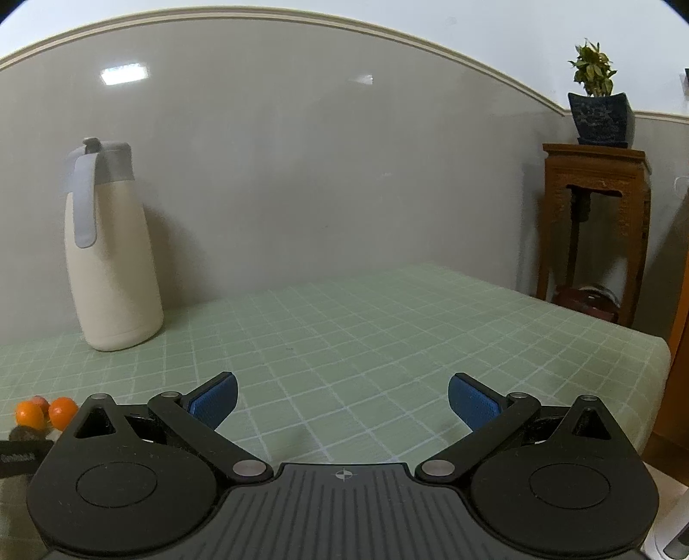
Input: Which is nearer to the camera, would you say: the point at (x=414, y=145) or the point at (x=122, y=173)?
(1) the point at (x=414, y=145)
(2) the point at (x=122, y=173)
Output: 2
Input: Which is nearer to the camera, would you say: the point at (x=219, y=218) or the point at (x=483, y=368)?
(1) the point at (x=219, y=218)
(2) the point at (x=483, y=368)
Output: 2
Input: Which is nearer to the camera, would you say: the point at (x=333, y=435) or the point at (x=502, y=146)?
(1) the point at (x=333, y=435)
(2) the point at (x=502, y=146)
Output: 1
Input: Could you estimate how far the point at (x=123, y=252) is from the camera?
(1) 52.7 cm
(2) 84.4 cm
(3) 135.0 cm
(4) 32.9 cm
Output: 4
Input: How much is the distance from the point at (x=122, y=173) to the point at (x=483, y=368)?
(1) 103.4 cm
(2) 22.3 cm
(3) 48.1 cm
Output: 3
